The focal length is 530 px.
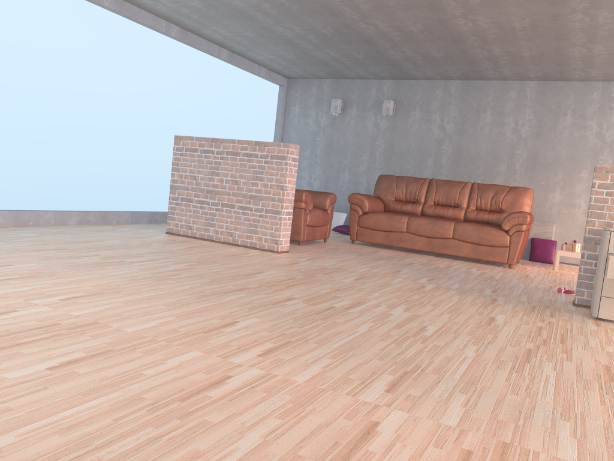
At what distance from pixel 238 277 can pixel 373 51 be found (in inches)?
168

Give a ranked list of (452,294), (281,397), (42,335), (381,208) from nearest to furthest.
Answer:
(281,397) → (42,335) → (452,294) → (381,208)

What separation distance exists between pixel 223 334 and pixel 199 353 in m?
0.29

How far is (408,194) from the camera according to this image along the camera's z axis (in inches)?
284

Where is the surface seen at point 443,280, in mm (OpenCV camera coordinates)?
(1174, 426, 4575)

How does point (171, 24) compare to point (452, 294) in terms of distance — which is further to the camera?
point (171, 24)

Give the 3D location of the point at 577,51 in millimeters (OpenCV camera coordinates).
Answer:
(2999, -1976, 5890)

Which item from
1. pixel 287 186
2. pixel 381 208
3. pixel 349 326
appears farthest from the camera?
pixel 381 208

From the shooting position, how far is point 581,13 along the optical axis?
4763 mm

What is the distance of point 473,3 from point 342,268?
8.77 feet

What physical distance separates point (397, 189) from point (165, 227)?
3.11 metres

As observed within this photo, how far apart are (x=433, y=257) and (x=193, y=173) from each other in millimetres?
2907

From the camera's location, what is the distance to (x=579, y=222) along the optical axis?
7210 mm

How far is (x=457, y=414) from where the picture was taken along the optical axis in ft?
5.57

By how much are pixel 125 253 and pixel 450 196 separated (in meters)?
4.38

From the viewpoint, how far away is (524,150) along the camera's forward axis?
7.49 meters

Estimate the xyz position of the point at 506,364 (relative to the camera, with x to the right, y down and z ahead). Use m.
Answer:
(0.86, 0.58, 2.30)

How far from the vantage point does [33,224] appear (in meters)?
5.23

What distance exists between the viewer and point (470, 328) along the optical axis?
2.90 metres

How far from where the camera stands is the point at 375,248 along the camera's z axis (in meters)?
6.56

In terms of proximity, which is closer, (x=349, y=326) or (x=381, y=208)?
(x=349, y=326)

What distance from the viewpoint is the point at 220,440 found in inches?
53.5
